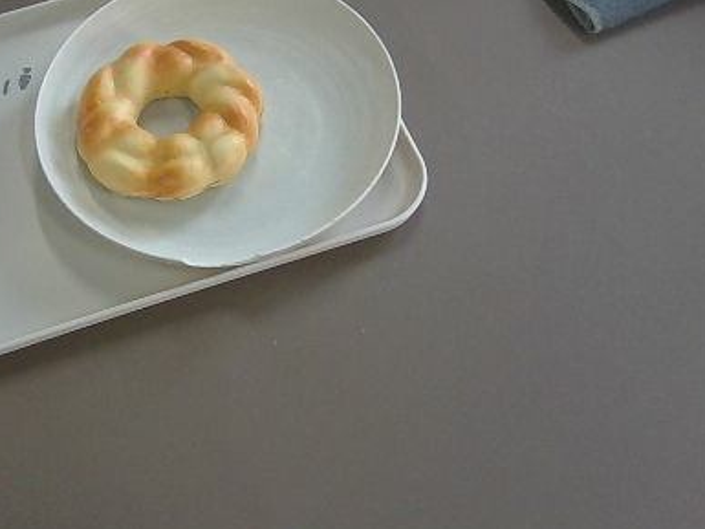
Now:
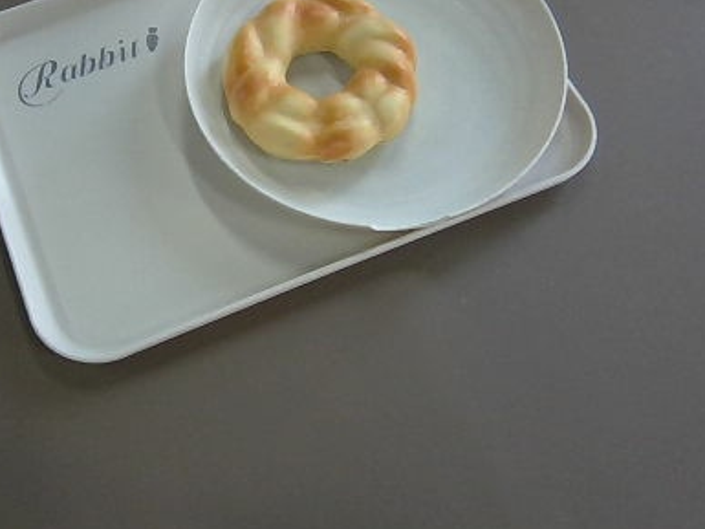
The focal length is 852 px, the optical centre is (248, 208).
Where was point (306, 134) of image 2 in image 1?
[140, 170]
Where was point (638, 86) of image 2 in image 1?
[482, 143]
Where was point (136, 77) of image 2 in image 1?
[3, 113]
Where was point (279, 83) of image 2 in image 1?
[123, 121]
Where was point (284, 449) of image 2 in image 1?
[76, 477]
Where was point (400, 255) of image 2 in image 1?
[220, 293]
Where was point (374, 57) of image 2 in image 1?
[218, 101]
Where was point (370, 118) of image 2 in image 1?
[204, 158]
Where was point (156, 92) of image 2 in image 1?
[18, 127]
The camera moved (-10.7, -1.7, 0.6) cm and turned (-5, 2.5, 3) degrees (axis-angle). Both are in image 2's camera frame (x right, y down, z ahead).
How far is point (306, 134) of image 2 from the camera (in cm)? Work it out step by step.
Match in image 1: (140, 170)
Lens distortion: small
Corrected for the turn = (140, 170) rotated by (5, -2.5, -3) degrees = (97, 101)
Parallax in x = 97 − 306 = -209 px
Pixels from centre = 97 − 248 = -151 px
Depth = (focal length × move right − pixels from centre × move ahead) ÷ parallax = (852 × (-10.7) − (-151) × 0.6) ÷ (-209) = (-9116.4 − (-90.6)) ÷ (-209) = -9025.8 ÷ (-209) = 43.2 cm
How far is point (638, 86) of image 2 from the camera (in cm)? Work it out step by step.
Match in image 1: (482, 143)
Lens distortion: small
Corrected for the turn = (482, 143) rotated by (5, -2.5, -3) degrees = (439, 57)
Parallax in x = 439 − 638 = -199 px
Pixels from centre = 439 − 248 = 191 px
Depth = (focal length × move right − pixels from centre × move ahead) ÷ parallax = (852 × (-10.7) − 191 × 0.6) ÷ (-199) = (-9116.4 − 114.6) ÷ (-199) = -9231 ÷ (-199) = 46.4 cm
